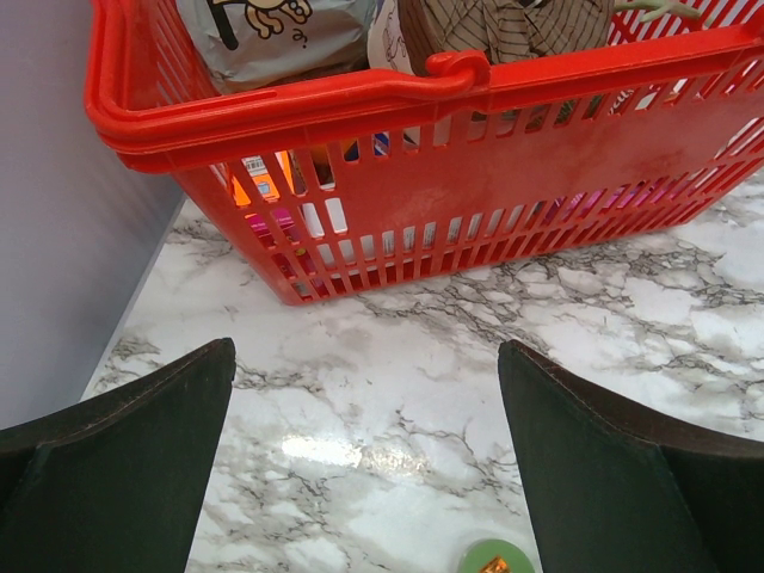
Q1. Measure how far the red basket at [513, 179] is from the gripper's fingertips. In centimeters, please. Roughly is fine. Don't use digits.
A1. eighteen centimetres

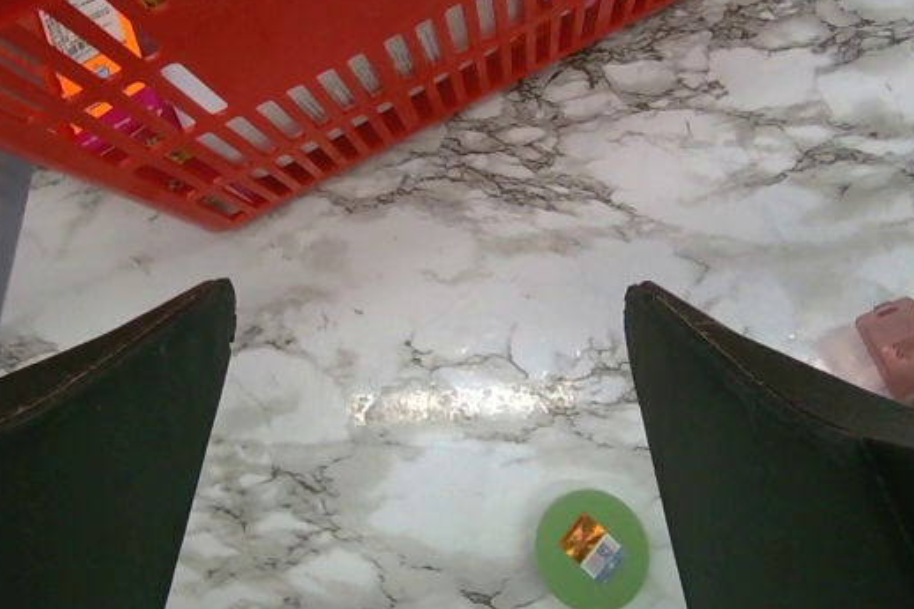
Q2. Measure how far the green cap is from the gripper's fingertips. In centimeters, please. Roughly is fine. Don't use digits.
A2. twenty-one centimetres

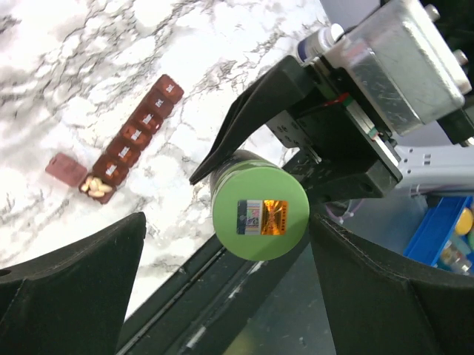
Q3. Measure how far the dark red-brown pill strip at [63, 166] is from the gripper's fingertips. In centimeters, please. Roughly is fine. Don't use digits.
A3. twenty-eight centimetres

